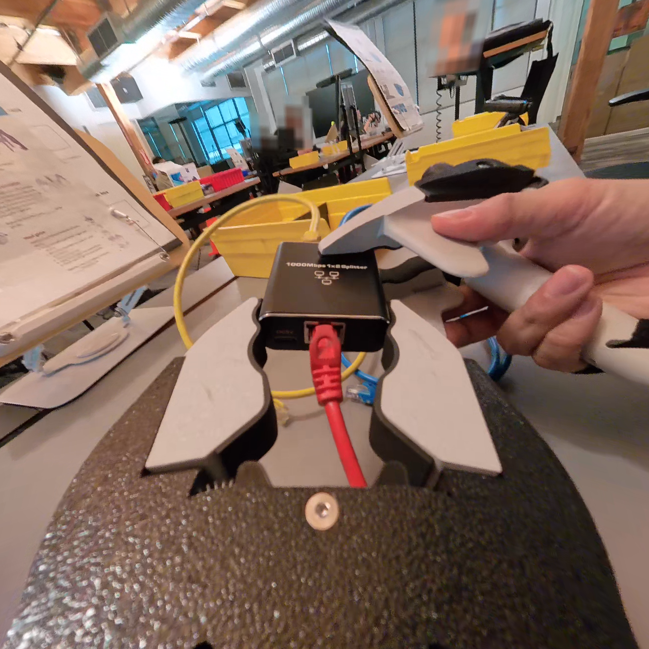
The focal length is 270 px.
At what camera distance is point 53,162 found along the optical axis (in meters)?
0.36

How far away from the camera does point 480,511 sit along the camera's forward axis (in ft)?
0.17

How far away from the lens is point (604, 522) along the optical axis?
0.442ft

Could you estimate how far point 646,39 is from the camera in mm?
3246

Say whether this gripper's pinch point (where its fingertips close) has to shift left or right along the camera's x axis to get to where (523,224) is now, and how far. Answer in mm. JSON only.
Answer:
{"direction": "right", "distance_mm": 88}

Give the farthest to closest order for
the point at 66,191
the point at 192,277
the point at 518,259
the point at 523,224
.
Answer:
the point at 192,277 > the point at 66,191 > the point at 518,259 > the point at 523,224

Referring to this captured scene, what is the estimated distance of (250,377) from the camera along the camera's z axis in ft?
0.27

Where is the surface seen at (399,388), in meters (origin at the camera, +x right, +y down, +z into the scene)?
(0.021, 0.018, 0.078)

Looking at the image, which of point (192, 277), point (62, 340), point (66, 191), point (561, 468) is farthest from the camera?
point (62, 340)

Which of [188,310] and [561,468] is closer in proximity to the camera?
[561,468]

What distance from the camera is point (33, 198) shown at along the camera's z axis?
1.073 ft

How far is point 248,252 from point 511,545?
1.642ft

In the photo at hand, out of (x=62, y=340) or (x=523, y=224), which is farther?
(x=62, y=340)

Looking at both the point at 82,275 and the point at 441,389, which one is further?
the point at 82,275

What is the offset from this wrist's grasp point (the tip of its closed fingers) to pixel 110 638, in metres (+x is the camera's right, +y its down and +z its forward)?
(-0.028, 0.053, -0.107)

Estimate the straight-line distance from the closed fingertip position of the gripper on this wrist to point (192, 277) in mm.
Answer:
584

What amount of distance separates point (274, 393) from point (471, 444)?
196mm

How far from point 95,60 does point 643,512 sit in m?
6.75

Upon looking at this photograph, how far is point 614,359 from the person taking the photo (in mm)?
113

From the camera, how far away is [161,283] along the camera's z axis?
2836mm

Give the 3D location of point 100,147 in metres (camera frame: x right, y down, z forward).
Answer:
(-0.333, -0.264, 0.406)

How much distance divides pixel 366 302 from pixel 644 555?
17.0 cm

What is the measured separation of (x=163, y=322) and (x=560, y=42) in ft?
23.82

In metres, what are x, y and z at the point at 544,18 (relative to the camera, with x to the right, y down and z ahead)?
(3.784, -5.265, 4.678)

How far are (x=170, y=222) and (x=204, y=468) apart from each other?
484mm

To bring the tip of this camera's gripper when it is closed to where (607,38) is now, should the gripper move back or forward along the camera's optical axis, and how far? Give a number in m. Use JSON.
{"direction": "forward", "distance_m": 2.223}

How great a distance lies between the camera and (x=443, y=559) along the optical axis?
43 mm
